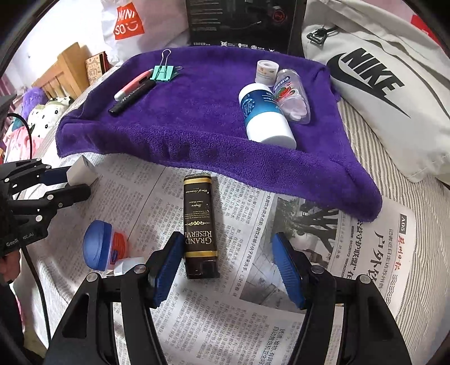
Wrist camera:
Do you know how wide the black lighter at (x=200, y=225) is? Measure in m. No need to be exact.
The width of the black lighter at (x=200, y=225) is 0.02 m.
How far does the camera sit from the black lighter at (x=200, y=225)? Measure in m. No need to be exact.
The estimated depth of the black lighter at (x=200, y=225) from the camera is 0.12 m.
